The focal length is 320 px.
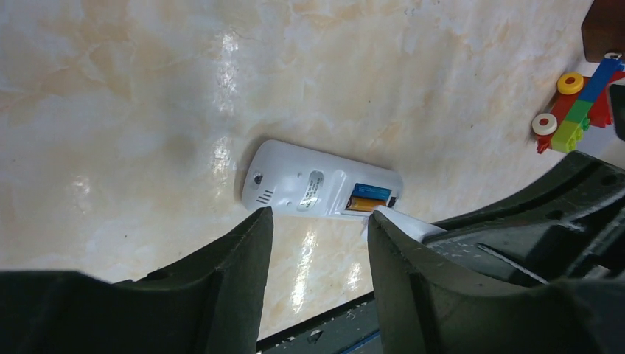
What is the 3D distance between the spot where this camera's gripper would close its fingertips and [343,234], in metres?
0.129

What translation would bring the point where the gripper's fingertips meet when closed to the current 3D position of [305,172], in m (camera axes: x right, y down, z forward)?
(-0.007, -0.022, 0.041)

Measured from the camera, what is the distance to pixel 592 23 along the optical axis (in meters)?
0.401

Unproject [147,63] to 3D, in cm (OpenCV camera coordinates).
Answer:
(-7.4, -4.9, 13.7)

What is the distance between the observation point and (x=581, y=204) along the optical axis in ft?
0.596

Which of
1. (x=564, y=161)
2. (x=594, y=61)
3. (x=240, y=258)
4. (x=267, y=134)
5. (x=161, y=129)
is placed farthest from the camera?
(x=594, y=61)

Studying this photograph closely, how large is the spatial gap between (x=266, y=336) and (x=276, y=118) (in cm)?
18.5

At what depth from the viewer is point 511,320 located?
41 mm

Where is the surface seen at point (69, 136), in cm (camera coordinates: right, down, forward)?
(-10.3, -1.7, 13.0)

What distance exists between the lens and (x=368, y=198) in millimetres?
238

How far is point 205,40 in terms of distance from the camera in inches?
5.80

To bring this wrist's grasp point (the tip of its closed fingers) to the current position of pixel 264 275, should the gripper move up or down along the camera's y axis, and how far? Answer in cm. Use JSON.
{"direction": "down", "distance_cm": 2.0}

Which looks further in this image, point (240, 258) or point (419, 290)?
point (240, 258)

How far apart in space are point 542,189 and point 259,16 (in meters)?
0.202

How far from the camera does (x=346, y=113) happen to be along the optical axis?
0.219m

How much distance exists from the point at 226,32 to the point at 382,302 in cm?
13.7

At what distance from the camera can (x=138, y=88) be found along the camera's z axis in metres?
0.138

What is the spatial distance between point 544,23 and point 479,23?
134 millimetres

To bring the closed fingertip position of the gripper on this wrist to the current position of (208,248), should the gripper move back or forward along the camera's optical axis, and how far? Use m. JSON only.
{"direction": "back", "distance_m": 0.053}

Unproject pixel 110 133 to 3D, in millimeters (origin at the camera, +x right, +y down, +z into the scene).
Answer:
(-91, -19, 139)

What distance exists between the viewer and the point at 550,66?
0.396 metres

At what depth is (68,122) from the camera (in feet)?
0.421

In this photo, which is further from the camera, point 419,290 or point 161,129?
point 161,129

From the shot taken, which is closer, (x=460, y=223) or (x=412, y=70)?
(x=460, y=223)

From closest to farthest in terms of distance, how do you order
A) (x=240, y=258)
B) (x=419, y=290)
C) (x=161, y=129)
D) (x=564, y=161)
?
(x=419, y=290)
(x=240, y=258)
(x=161, y=129)
(x=564, y=161)

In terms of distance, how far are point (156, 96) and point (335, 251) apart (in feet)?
0.618

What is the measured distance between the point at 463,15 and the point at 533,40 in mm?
148
